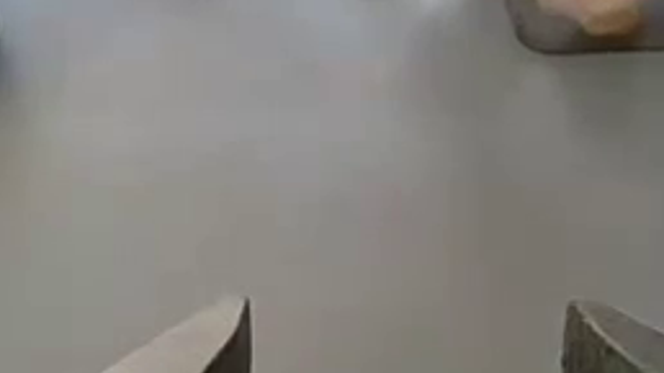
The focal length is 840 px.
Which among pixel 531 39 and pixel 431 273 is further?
pixel 531 39

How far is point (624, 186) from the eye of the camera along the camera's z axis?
1.520 feet

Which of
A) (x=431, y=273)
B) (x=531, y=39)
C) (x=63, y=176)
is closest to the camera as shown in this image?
(x=431, y=273)

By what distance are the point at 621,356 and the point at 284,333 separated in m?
0.327

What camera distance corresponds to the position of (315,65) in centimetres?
53.7

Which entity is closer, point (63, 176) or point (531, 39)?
point (63, 176)

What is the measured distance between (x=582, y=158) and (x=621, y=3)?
0.333ft

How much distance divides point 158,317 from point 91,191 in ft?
0.319

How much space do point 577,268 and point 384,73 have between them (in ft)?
0.587

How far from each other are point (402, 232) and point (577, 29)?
186 mm

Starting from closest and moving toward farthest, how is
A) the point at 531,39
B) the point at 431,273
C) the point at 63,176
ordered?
the point at 431,273 → the point at 63,176 → the point at 531,39

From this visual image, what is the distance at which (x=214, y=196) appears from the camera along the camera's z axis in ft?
1.523

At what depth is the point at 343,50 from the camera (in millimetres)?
546

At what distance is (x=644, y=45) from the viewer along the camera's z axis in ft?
1.751

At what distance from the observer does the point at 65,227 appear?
0.452 meters

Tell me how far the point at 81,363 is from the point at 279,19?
0.906 ft

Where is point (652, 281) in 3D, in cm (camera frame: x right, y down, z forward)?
(16.2, 4.8, 42.2)

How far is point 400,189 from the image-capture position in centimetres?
46.6

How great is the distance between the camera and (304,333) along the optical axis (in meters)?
0.405

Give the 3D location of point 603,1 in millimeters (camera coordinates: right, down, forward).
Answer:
(163, -111, 503)

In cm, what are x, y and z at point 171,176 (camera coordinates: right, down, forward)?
(-9.2, -0.6, 47.5)

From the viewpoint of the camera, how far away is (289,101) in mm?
515
